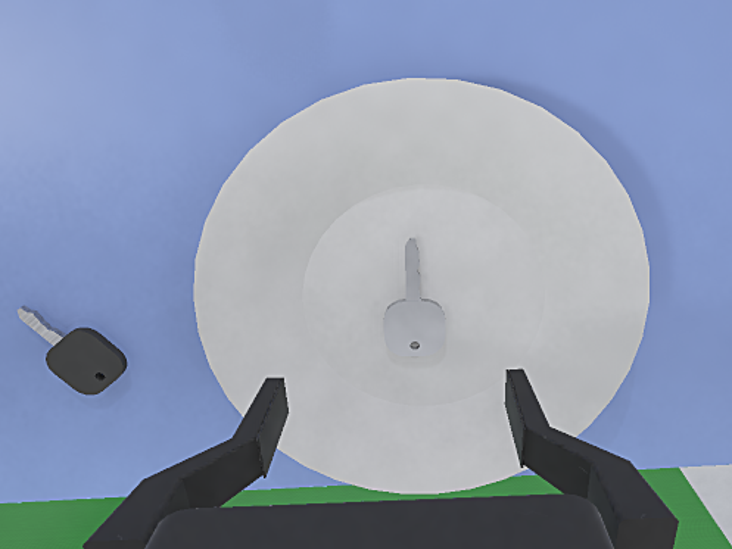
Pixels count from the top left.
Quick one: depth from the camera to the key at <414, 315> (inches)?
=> It's roughly 8.5 in from the lens.
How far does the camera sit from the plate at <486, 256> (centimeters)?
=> It's 20.8 cm away.
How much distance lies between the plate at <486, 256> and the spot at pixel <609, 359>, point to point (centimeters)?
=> I'd say 6.7 cm.
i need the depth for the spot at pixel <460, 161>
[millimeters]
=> Depth: 190 mm.
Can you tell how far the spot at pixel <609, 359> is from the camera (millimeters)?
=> The spot at pixel <609, 359> sits about 208 mm away.
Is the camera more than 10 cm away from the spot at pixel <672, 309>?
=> Yes.
